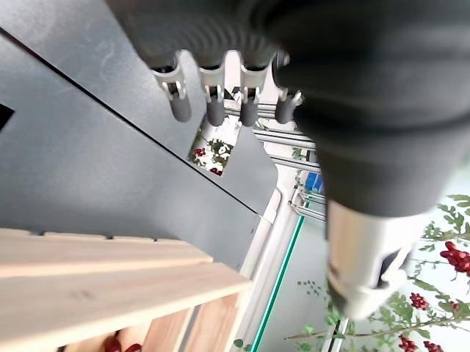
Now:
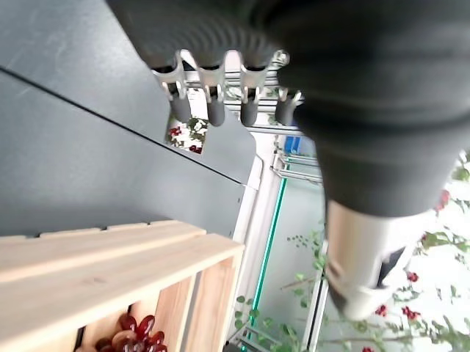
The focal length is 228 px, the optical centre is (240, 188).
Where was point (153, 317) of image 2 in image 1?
[140, 347]
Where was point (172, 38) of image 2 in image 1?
on the gripper
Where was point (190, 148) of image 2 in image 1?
[211, 170]
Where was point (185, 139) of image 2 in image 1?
[207, 161]
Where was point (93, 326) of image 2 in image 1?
[75, 347]
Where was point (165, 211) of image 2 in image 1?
[176, 230]
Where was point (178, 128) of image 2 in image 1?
[202, 149]
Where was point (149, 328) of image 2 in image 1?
out of view
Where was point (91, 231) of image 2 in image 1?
[95, 238]
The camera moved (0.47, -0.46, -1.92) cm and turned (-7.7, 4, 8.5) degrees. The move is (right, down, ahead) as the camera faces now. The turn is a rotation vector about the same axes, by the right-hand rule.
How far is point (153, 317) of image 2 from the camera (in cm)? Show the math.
Same point in image 1: (140, 347)
Lens distortion: small
With the camera's turn undone = (140, 347) rotated by (7.7, -4, -8.5) degrees = (151, 322)
Disparity in y = 322 − 317 = 5 px, too small to triangulate
Depth ≈ 33.8 cm
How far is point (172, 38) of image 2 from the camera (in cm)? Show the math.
Same point in image 1: it moves with the camera, so can't triangulate
Depth ≈ 7.8 cm
